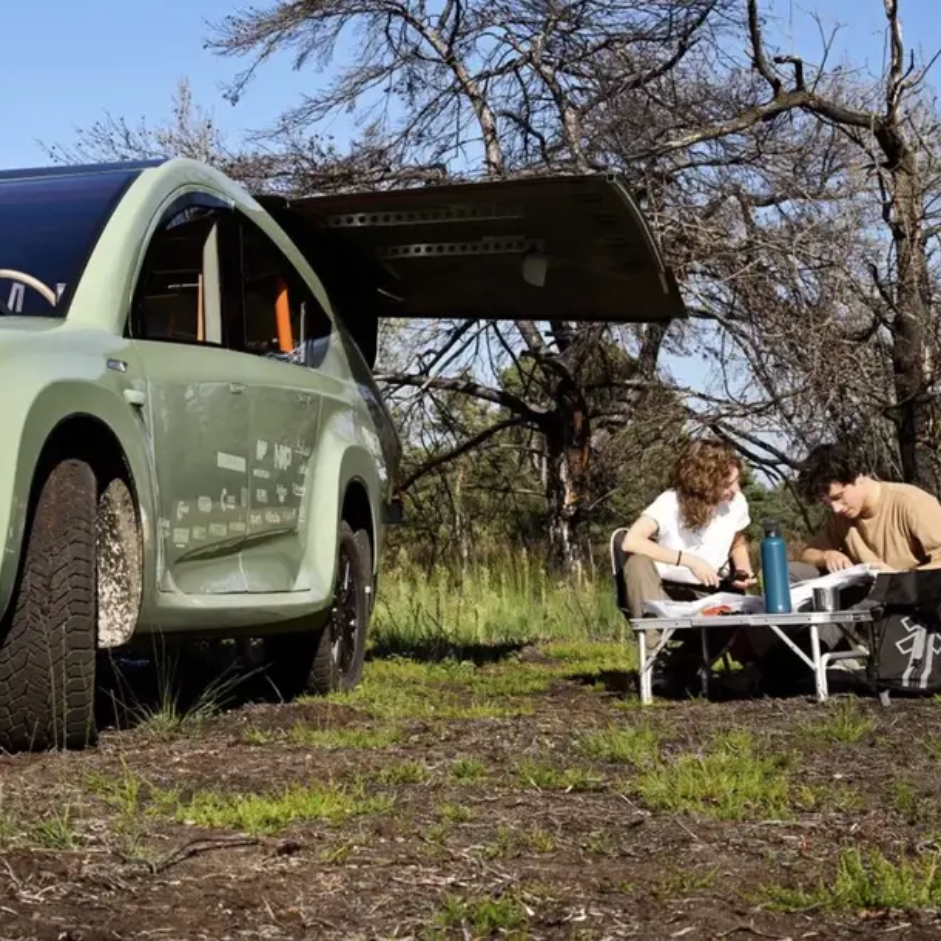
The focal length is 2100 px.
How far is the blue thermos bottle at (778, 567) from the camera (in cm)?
768.0
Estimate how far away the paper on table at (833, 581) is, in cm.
785.4
